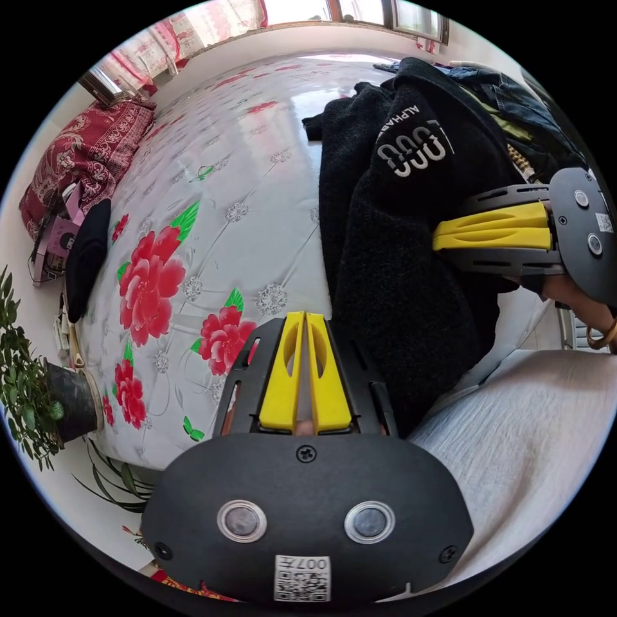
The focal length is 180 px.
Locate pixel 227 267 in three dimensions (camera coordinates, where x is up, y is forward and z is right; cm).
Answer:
(5.7, 20.8, -10.3)

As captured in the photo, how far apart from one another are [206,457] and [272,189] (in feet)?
0.92

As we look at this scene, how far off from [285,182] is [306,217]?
75mm

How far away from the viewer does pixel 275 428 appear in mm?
60

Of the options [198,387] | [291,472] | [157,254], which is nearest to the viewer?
[291,472]

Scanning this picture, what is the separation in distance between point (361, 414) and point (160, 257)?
340 millimetres

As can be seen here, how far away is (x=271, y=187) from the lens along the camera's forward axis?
0.22 metres

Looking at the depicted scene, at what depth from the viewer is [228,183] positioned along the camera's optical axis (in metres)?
0.23

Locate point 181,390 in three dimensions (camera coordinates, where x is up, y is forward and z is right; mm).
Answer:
(-105, 194, -175)

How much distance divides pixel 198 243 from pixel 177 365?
0.17m

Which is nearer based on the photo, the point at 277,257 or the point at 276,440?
the point at 276,440

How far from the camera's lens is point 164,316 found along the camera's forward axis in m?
0.21

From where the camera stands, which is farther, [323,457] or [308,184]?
[308,184]

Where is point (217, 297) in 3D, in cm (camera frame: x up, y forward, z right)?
(2.0, 20.5, -11.4)

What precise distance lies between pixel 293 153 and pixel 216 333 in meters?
0.30

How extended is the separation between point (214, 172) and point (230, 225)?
153 mm

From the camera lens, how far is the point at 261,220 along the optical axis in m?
0.21

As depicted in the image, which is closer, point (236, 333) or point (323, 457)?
point (323, 457)

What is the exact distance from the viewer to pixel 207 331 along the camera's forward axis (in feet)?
0.66

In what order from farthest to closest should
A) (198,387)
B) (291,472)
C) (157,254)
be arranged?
(157,254)
(198,387)
(291,472)

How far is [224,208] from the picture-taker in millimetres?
222

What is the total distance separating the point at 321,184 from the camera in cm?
19.7

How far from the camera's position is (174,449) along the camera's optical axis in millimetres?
182
